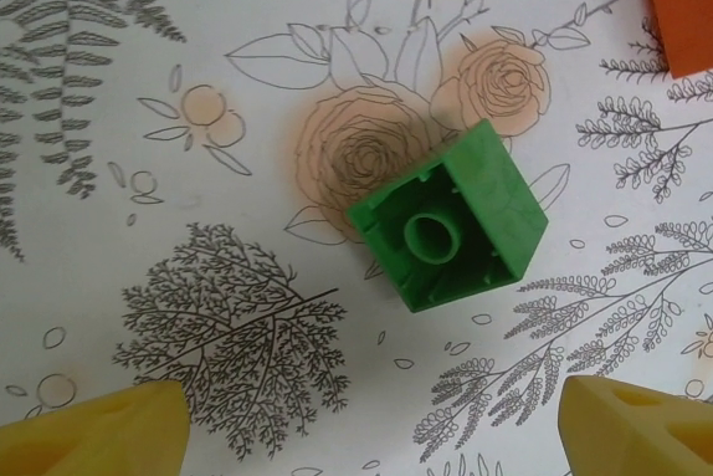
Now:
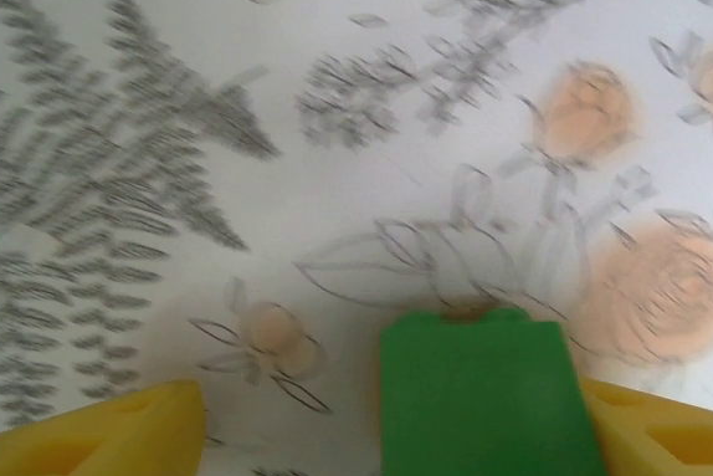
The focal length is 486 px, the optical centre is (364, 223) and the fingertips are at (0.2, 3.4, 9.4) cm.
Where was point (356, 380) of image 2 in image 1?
[270, 147]
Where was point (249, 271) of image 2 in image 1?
[186, 59]
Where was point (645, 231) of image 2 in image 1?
[482, 39]
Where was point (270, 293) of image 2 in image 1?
[203, 77]
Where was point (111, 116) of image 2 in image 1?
out of view
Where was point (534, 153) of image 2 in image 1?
out of view
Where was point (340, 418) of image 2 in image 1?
[258, 179]
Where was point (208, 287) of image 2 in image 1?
[152, 71]
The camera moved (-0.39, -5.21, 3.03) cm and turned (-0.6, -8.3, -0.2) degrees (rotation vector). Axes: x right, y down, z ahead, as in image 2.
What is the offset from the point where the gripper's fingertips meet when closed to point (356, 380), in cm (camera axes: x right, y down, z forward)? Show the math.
Same point in image 1: (270, 147)
Lens distortion: small
Corrected for the turn = (270, 147) rotated by (0.6, 8.3, 0.2) degrees = (342, 143)
Shift in y = 143 - 380 = -237 px
Pixels from centre = 143 - 223 = -80 px
Depth = (focal length * move down - pixels from centre * move ahead) / shift = (486 * (-5.21) - (-80) * 3.03) / (-237) = (-2532.06 - (-242.4)) / (-237) = -2289.66 / (-237) = 9.7 cm
Right of the camera = (x - centre x) * depth / focal length = (356 - 364) * 9.7 / 486 = -0.2 cm
Down from the camera = (y - centre y) * depth / focal length = (380 - 223) * 9.7 / 486 = 3.1 cm
From the fingertips = (right, down, depth) - fingertips = (-0.2, 3.1, 9.7) - (0.2, 3.4, 9.4) = (-0.4, -0.3, 0.3) cm
Between the fingers? yes
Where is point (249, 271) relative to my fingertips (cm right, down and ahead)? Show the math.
Same point in image 1: (186, 59)
Lens distortion: small
Corrected for the turn = (186, 59) rotated by (0.6, 8.3, 0.2) degrees = (262, 60)
Shift in y = 60 - 271 = -211 px
Pixels from centre = 60 - 223 = -163 px
Depth = (focal length * move down - pixels from centre * move ahead) / shift = (486 * (-5.21) - (-163) * 3.03) / (-211) = (-2532.06 - (-493.89)) / (-211) = -2038.17 / (-211) = 9.7 cm
Right of the camera = (x - centre x) * depth / focal length = (249 - 364) * 9.7 / 486 = -2.3 cm
Down from the camera = (y - centre y) * depth / focal length = (271 - 223) * 9.7 / 486 = 1.0 cm
From the fingertips = (right, down, depth) - fingertips = (-2.3, 1.0, 9.7) - (0.2, 3.4, 9.4) = (-2.5, -2.4, 0.3) cm
Between the fingers? no
